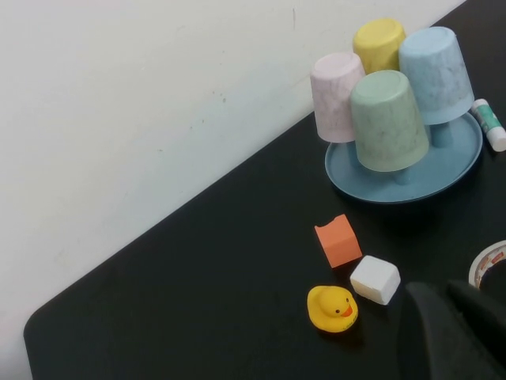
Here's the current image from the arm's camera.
- If the box drawn around the light blue cup is expanded until it covers the yellow duck too, which vertical edge of the box stays where it was, the right or left one?
- Right
- To push the yellow duck out of the shot without it ever being centred, should the camera turn right or left?
- Left
- Pulling the light blue cup toward the side edge of the photo it's farthest from: left or right?
- Left
